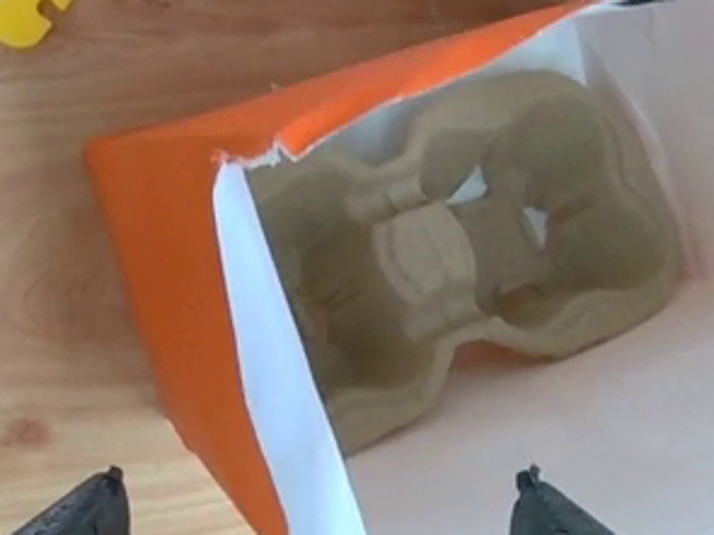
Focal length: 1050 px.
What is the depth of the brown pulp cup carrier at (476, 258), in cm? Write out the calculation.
Physical size: about 9.5 cm
Edge pixels: (417, 116), (516, 353)
Size in the image = sqrt((516 - 417)^2 + (353 - 116)^2) = 257 px
Depth = focal length * physical size / size in the image = 1050 * 9.5 / 257 = 38.8 cm
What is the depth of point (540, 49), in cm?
42.0
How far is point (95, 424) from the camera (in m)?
0.404
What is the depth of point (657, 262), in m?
0.403
